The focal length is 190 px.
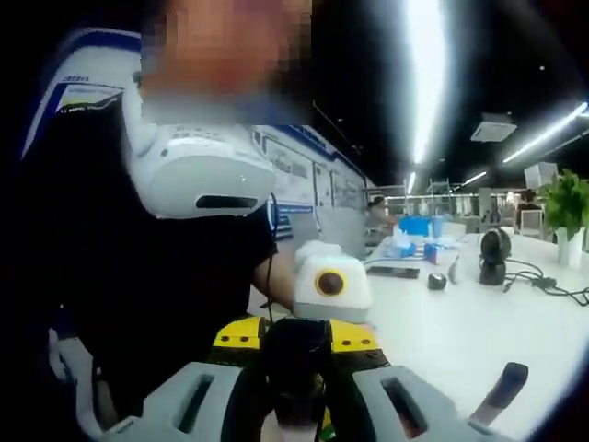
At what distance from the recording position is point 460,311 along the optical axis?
24.8 centimetres

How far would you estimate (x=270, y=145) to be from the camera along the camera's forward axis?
6.875ft

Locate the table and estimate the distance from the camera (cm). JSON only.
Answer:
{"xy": [442, 331], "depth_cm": 21.3}

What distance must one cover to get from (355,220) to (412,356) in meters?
1.542

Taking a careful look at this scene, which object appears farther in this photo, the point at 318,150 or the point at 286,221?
the point at 318,150

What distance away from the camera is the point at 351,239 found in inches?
59.48

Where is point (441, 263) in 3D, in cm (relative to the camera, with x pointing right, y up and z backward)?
(46.6, -12.6, -53.3)

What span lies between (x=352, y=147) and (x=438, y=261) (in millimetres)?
4158

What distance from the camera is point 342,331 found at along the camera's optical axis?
0.285 feet

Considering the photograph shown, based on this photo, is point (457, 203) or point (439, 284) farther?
point (457, 203)

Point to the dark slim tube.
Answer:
(501, 394)

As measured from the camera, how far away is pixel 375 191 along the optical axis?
17.601 feet

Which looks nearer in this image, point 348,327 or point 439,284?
point 348,327

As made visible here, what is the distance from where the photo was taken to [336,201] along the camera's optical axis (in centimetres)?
376.6

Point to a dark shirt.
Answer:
[166, 304]

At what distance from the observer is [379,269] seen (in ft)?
1.904

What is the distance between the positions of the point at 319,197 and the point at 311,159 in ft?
2.073

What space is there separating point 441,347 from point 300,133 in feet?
9.736

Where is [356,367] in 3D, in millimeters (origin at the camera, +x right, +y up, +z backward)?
(21, -56, -60)

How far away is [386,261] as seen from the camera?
683mm
